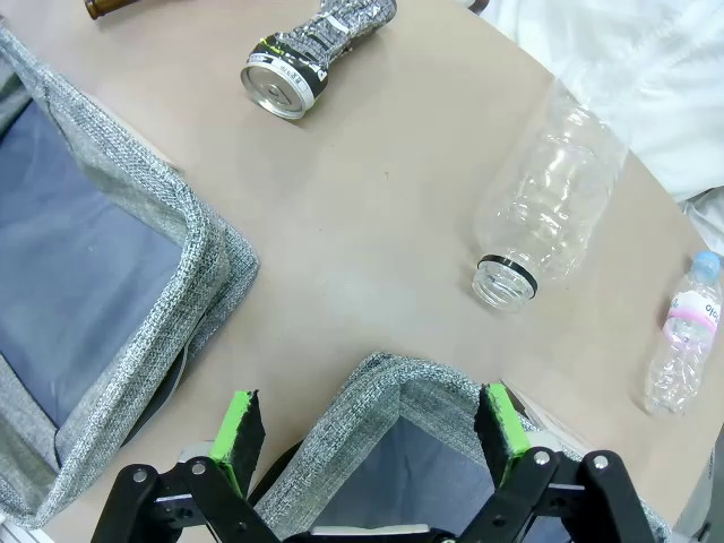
If I'm looking through this camera, how far away is the small blue-capped plastic bottle at (679, 333)? (in millimeters)

310 millimeters.

How far back from the lens is the crushed black can at (311, 58)? (in millimeters)

245 millimeters.

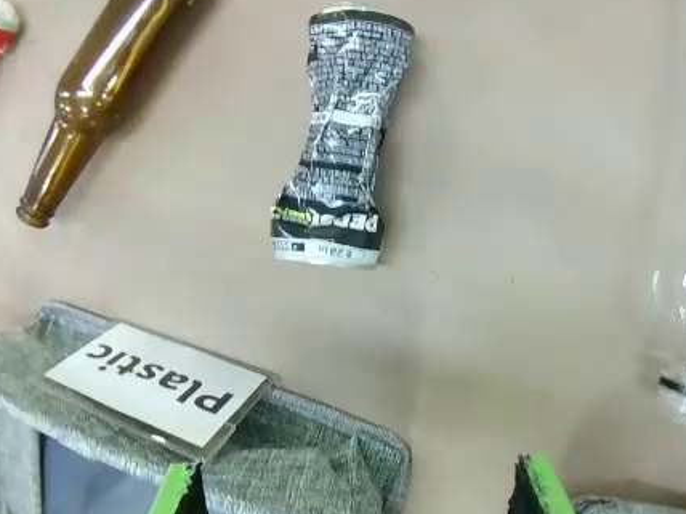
If I'm looking through this camera, how far away is pixel (455, 295)? (in millimeters)

307 millimeters.

How far back from the lens is the black can at (342, 136)? (in millimeters)

282 millimeters.

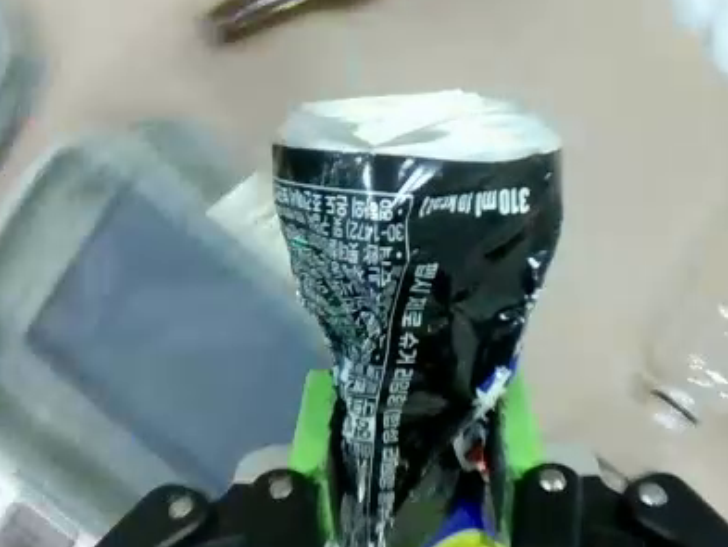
If I'm looking through this camera, how far away is the black can at (417, 262)? (in millimeters)

104 millimeters.

How far back from the lens is pixel (28, 243)? (in millimeters)

394 millimeters.

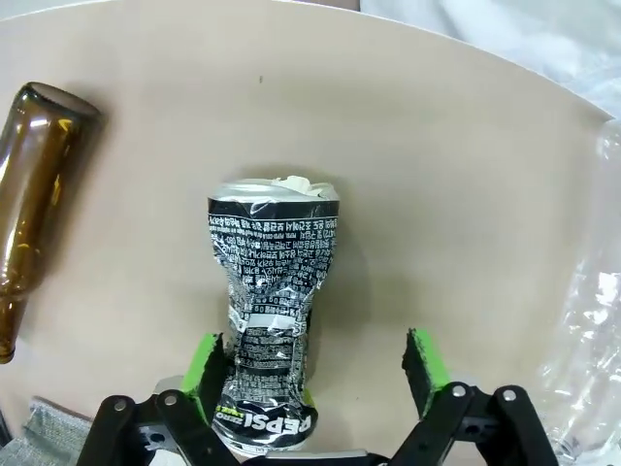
If I'm looking through this camera, how far away is the black can at (272, 291)? (in millimeters)

144 millimeters.

How far back from the lens is pixel (473, 188)? (in millimeters)

175 millimeters.

